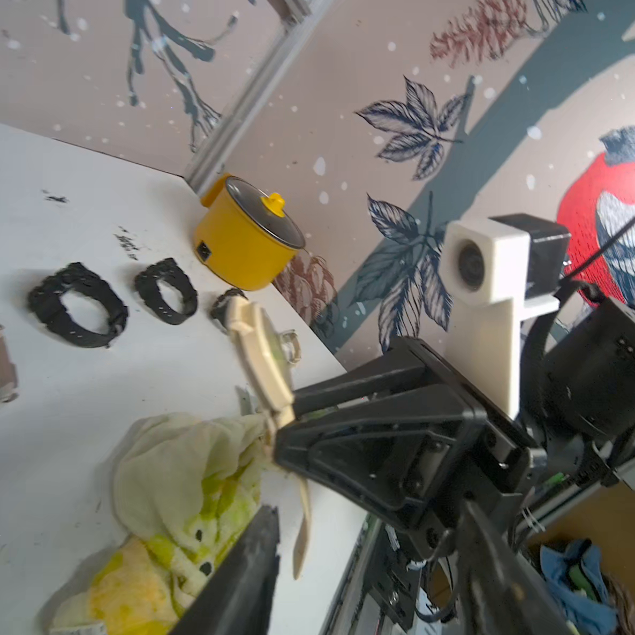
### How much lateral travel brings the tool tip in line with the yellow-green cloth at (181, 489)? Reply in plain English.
Roughly 0.144 m to the left for the yellow-green cloth at (181, 489).

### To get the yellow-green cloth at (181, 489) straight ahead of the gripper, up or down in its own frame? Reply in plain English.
To aim directly at the yellow-green cloth at (181, 489), the end effector must shift, in its own frame, down.

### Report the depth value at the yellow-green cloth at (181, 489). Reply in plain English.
Somewhere near 0.283 m.

